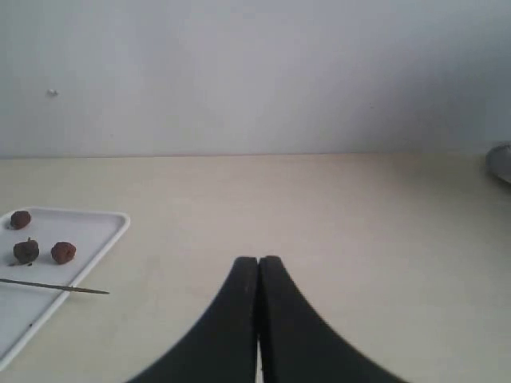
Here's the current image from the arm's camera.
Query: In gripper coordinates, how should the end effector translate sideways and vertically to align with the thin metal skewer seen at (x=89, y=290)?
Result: left 169 millimeters, down 182 millimeters
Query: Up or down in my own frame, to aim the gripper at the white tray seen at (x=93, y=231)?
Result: down
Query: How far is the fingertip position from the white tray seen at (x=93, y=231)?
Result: 446 millimeters
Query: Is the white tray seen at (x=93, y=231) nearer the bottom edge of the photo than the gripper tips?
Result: no
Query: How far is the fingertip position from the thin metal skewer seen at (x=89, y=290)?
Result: 350 millimeters
